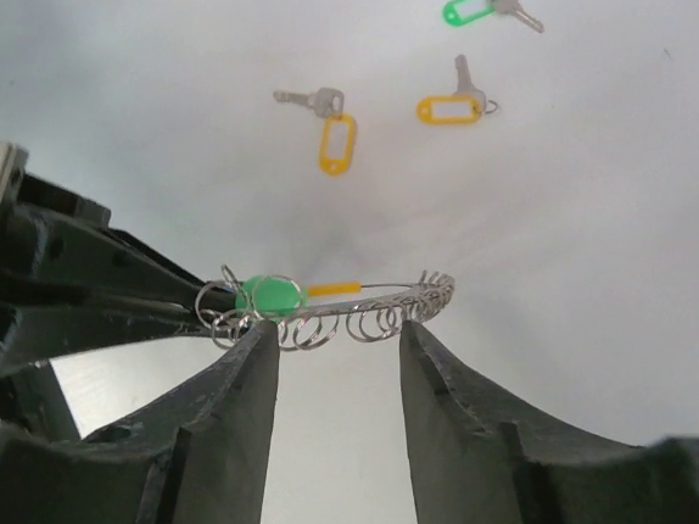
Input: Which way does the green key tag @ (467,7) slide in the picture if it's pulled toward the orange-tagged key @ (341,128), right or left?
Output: Left
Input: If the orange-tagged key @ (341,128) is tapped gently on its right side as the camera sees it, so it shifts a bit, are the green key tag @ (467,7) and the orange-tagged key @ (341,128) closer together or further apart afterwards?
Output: Further apart
